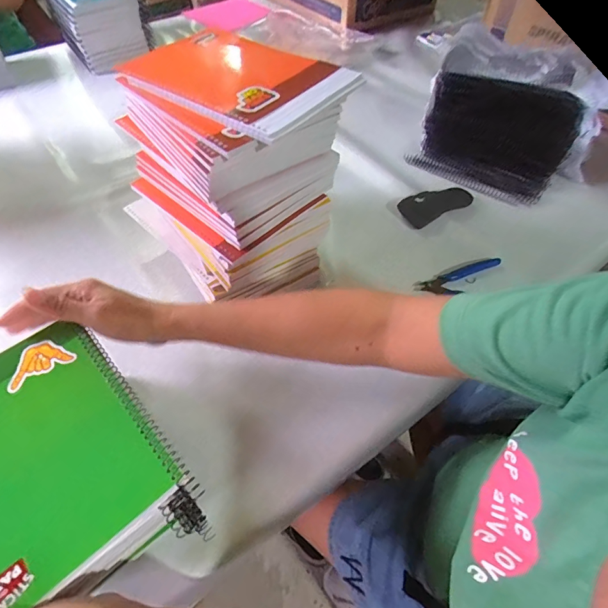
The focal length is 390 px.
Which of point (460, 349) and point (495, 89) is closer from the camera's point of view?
point (460, 349)

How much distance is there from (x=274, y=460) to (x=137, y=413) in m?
0.165

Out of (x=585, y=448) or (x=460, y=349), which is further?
(x=460, y=349)

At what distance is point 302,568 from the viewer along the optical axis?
1.010 meters

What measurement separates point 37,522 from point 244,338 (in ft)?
0.737

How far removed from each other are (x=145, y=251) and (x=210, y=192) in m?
0.253

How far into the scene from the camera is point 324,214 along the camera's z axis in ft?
1.561

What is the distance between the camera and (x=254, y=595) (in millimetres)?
986

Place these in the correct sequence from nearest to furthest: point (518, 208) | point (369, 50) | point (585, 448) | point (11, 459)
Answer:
point (585, 448), point (11, 459), point (518, 208), point (369, 50)

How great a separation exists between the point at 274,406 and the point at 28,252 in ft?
1.447

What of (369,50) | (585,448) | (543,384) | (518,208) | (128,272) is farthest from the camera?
(369,50)

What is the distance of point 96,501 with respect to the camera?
350mm

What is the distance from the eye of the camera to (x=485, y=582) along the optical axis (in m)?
0.269

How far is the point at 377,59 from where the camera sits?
37.87 inches

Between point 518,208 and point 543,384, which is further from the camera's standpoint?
point 518,208

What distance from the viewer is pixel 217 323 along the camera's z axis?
361 millimetres

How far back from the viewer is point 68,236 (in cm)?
59.1

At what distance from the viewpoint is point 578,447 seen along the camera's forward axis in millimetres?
230

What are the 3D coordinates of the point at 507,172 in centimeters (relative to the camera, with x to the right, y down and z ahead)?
(33.8, -21.9, 65.1)

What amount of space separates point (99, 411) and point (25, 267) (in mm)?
318

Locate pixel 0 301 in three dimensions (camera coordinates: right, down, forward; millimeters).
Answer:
(-409, -4, 527)

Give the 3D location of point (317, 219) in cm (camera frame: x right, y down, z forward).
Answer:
(1.6, -10.3, 47.7)

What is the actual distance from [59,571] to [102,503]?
0.054m
